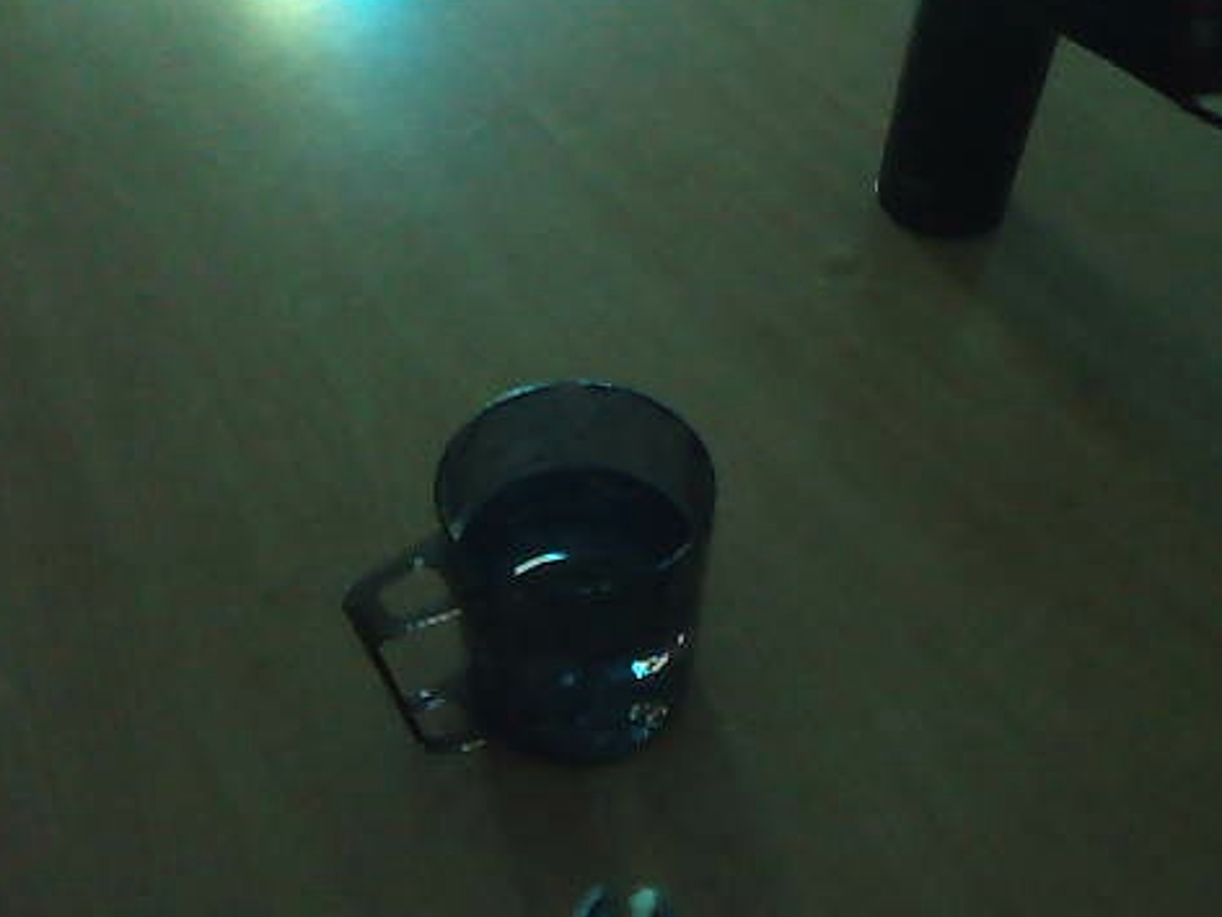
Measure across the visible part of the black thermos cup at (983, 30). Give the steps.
Real size ≈ 6.0 cm
Edges: (914, 16), (1056, 46)
Size in the image = √((1056 - 914)² + (46 - 16)²) = 145 px
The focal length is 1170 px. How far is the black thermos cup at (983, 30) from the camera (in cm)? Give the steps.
Distance = focal length × real size / size in the image = 1170 × 6.0 / 145 = 48.4 cm
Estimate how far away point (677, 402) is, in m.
0.471
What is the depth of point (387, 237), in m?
0.514
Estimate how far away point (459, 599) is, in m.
0.316
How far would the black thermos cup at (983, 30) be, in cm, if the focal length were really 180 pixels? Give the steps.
Distance = focal length × real size / size in the image = 180 × 6.0 / 145 = 7.4 cm
